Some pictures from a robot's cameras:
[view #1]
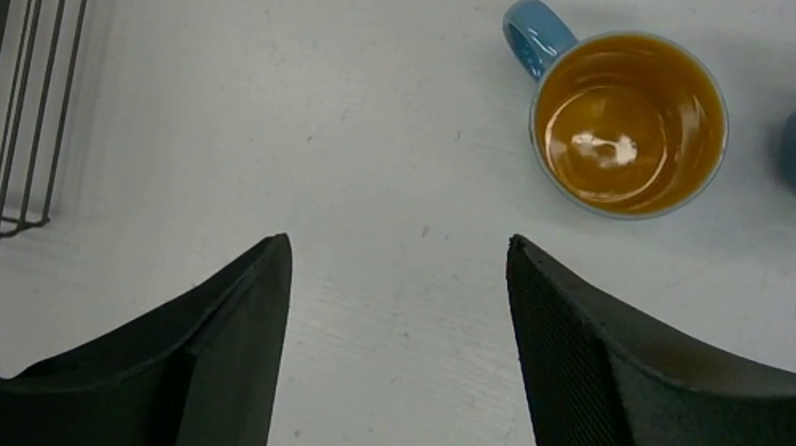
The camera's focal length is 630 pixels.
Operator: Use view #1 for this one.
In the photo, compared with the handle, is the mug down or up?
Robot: Down.
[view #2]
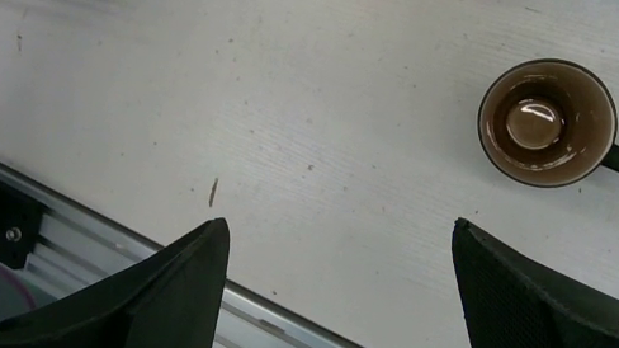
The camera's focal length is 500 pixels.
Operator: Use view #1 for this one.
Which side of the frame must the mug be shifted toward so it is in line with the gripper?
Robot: Left.
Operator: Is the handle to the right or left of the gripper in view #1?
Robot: Right.
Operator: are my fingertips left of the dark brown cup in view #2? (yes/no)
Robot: Yes.
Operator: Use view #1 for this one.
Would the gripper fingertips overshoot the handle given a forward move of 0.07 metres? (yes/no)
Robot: No.
